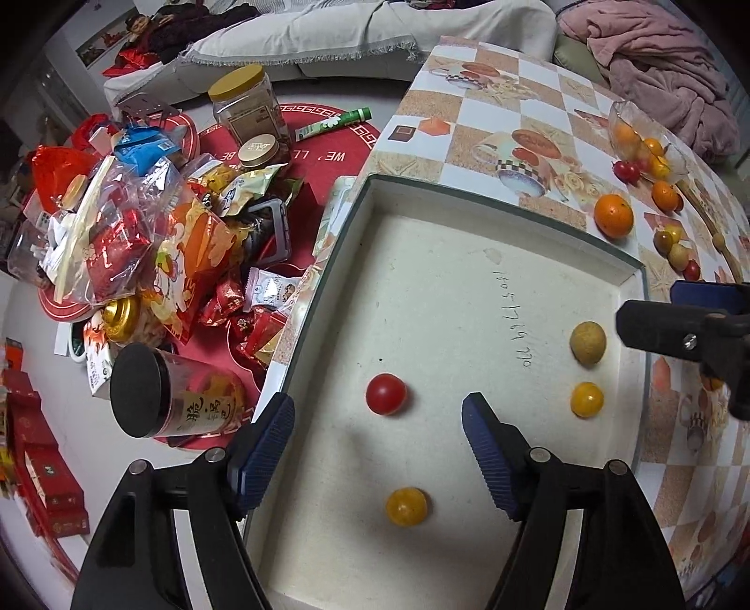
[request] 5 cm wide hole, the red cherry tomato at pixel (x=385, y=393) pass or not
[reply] Yes.
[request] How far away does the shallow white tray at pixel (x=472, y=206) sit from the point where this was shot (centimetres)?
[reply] 16.7 cm.
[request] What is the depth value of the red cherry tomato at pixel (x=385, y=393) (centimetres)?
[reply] 14.2 cm.
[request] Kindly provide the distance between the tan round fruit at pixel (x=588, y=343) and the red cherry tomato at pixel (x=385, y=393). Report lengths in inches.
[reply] 4.9 in.
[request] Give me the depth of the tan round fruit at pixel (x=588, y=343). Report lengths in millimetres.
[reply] 140 mm.
